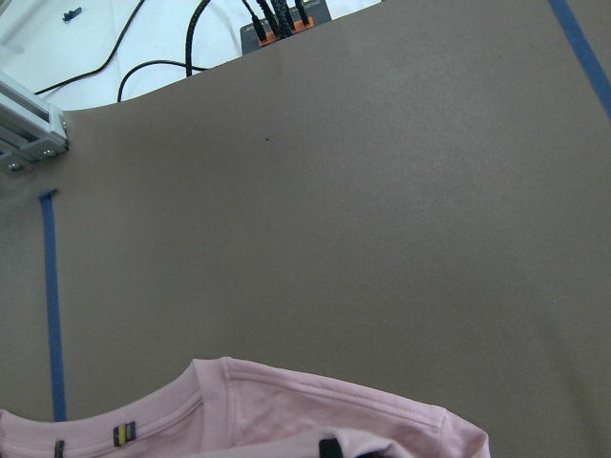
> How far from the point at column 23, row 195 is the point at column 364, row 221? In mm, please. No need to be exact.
Approximately 279 millimeters
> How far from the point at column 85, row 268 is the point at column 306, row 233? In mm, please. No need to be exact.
Approximately 169 millimeters
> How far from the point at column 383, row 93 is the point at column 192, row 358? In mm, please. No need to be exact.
Approximately 222 millimeters
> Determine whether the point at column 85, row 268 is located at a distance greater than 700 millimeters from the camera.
No
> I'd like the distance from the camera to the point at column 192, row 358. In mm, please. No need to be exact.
Approximately 289 millimeters
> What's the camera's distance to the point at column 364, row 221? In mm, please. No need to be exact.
Approximately 287 millimeters
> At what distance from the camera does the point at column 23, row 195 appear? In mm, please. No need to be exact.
Approximately 360 millimeters
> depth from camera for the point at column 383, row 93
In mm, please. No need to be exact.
Approximately 309 millimeters
